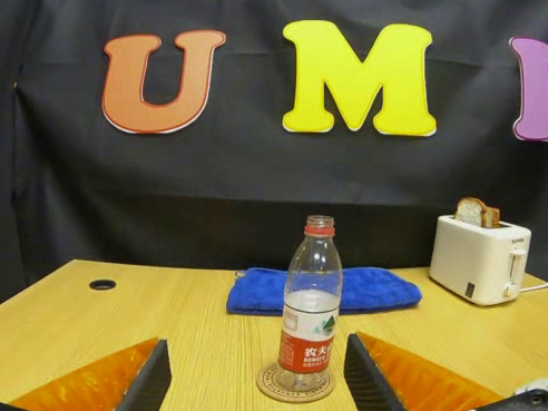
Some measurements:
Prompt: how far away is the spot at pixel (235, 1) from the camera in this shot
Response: Estimated at 72.4cm.

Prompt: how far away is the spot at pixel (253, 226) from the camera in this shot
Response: Estimated at 75.2cm.

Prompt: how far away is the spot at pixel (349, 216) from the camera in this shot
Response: Estimated at 74.4cm.

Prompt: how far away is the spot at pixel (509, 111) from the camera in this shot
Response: Estimated at 66.2cm.

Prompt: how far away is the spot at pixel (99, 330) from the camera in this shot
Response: Estimated at 44.2cm.

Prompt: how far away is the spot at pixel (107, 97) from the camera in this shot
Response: Estimated at 72.9cm.

